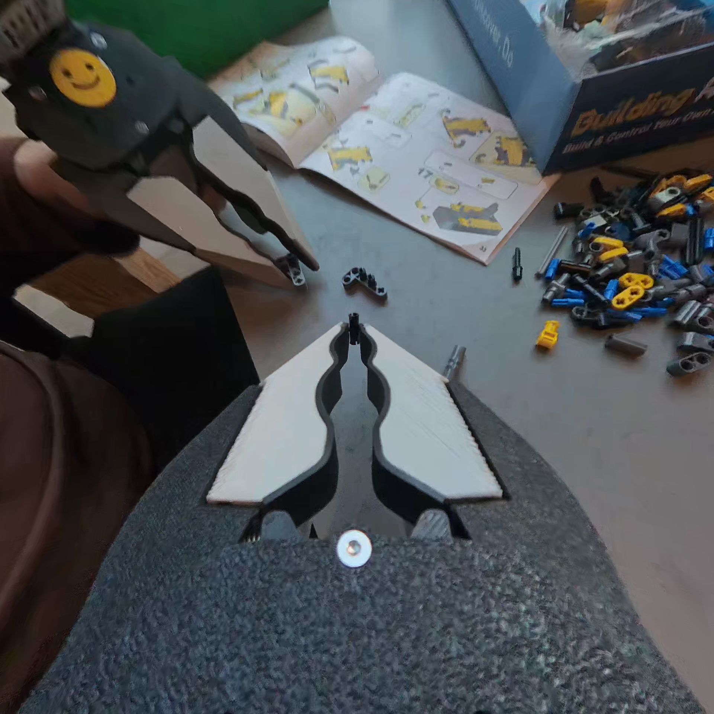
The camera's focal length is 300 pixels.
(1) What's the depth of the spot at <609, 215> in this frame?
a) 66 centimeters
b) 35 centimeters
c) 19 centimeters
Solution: c
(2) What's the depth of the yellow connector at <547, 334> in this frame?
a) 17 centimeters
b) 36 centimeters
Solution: a
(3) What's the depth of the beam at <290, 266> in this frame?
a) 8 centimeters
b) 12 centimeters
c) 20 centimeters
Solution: c
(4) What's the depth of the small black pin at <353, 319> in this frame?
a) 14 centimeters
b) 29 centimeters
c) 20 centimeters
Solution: a
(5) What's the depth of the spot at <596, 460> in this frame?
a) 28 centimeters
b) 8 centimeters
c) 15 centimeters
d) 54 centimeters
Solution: c
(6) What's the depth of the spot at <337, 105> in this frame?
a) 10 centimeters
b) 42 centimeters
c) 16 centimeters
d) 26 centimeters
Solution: d
